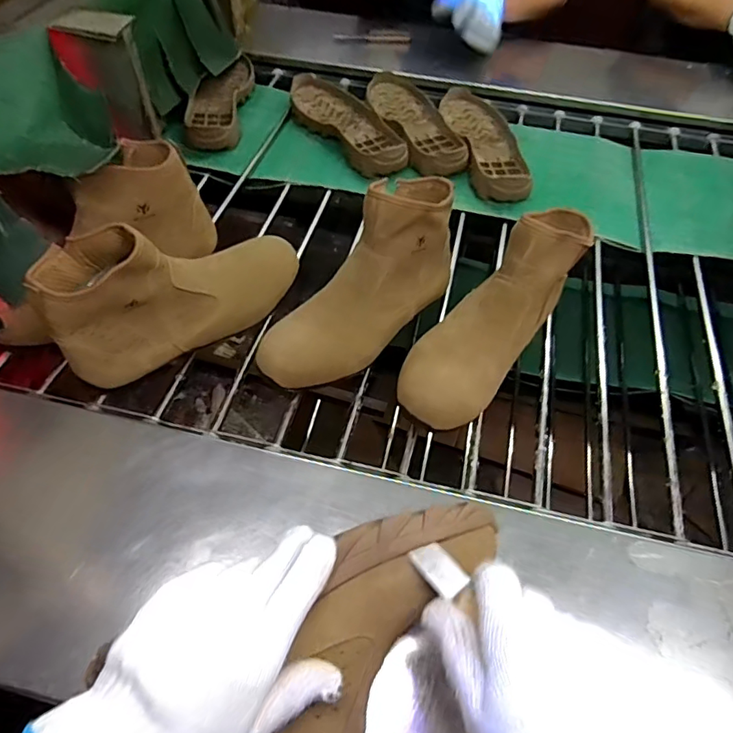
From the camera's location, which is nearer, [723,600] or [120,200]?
[723,600]

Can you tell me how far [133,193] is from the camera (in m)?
0.57

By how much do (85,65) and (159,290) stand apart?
345mm

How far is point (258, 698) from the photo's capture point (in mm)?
291

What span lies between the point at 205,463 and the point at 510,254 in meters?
0.38

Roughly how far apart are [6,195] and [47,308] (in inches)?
7.37

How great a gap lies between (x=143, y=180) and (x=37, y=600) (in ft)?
1.49

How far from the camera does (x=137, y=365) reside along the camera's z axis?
0.55 m

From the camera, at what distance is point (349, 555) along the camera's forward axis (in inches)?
13.82

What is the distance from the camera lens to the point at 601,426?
58.2 centimetres

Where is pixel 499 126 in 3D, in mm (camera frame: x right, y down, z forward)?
(232, -418, 891)

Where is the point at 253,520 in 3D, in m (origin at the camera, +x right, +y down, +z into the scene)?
(-0.104, 0.142, 0.472)

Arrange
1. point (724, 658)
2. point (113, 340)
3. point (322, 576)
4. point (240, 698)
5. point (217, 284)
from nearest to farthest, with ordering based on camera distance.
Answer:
point (240, 698) → point (322, 576) → point (724, 658) → point (113, 340) → point (217, 284)

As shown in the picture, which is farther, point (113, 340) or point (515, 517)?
point (113, 340)

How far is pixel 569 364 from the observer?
3.341 feet

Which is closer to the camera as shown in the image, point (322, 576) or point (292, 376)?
point (322, 576)

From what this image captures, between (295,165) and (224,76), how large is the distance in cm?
27.6

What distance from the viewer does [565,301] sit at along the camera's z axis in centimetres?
101.4

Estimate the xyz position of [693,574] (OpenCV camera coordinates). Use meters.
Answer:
(0.288, 0.183, 0.451)

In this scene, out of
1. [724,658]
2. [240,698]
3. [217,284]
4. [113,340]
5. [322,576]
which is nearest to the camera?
[240,698]

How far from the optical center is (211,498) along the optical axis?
484 millimetres

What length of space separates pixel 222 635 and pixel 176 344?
34.3cm

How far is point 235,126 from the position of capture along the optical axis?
2.811 feet
